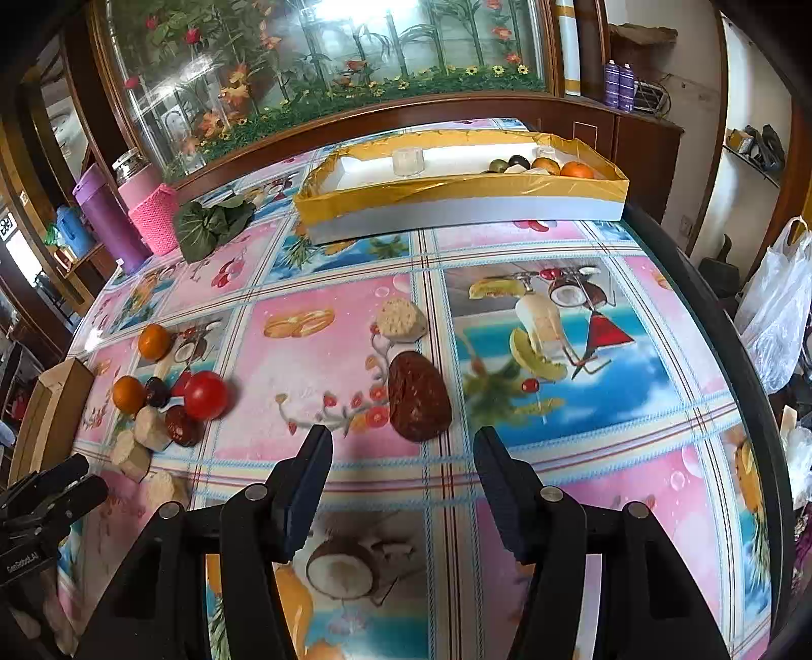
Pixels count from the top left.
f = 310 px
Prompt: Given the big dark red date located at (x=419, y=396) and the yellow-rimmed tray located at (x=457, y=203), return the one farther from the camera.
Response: Looks like the yellow-rimmed tray.

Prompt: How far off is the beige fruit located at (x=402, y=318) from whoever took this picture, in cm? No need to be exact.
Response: It's roughly 16 cm from the lens.

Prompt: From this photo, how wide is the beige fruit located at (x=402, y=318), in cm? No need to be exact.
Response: About 3 cm, judging by the image.

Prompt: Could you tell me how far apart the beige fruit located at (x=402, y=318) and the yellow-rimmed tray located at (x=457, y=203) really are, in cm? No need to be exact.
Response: Close to 12 cm.

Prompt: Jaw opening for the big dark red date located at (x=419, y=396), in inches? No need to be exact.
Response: It measures about 1 in.

